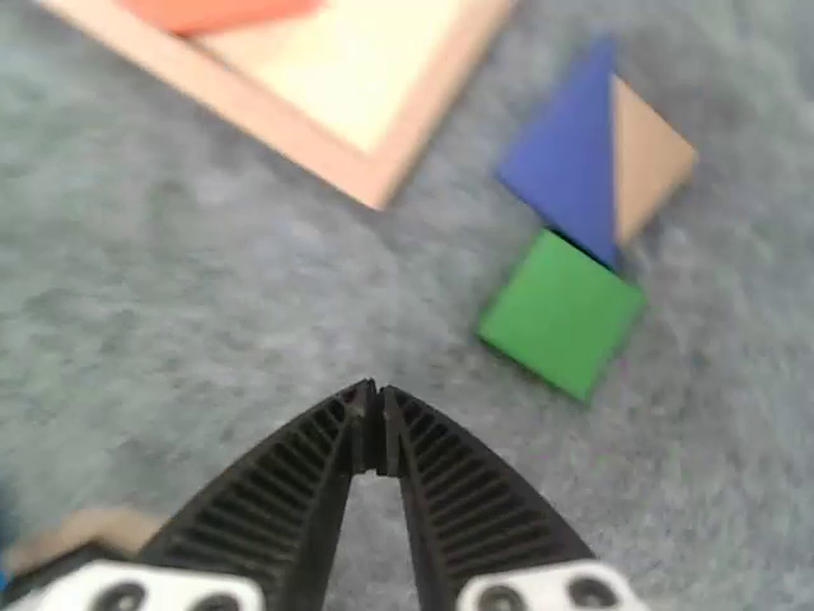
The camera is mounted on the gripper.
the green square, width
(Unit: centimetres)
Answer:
3.8 cm
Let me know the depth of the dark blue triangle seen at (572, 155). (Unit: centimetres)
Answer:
15.8 cm
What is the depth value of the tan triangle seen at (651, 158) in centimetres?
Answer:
16.1 cm
